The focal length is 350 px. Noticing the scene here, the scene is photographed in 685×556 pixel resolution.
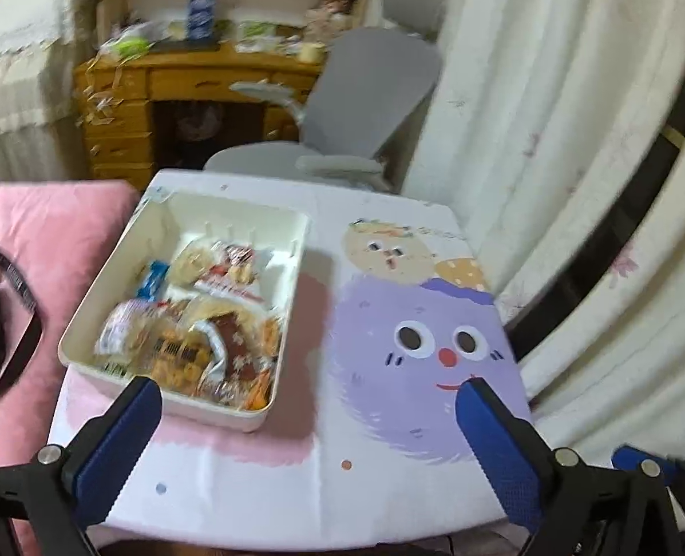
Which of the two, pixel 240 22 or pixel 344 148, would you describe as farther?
pixel 240 22

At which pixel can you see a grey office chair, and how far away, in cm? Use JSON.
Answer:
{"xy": [364, 82], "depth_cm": 94.9}

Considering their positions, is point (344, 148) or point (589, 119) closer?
point (589, 119)

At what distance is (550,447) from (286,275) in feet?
1.597

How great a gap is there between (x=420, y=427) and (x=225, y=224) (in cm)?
41.8

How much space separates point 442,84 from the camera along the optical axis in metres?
0.698

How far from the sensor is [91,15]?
0.929m

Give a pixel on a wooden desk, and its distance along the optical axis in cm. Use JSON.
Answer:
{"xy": [193, 88], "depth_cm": 114.6}

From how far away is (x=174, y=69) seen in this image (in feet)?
3.508

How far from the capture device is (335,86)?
1.035 meters

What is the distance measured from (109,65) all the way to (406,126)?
1.153m

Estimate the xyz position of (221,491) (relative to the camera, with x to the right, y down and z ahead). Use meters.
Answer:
(-0.124, 0.232, 0.315)

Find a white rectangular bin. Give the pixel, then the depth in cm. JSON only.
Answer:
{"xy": [101, 317], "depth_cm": 37.1}

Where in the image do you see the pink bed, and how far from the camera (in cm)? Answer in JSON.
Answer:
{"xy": [21, 219], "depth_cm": 61.6}

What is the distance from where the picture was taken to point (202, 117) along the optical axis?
152.5cm

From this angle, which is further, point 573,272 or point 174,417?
point 573,272

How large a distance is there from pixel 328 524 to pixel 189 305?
1.003 ft

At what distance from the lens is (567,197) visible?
0.451 m

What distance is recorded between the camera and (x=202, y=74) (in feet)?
3.655

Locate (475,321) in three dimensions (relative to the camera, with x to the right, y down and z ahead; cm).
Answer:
(23.0, 7.4, 57.6)

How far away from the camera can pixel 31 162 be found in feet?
3.450
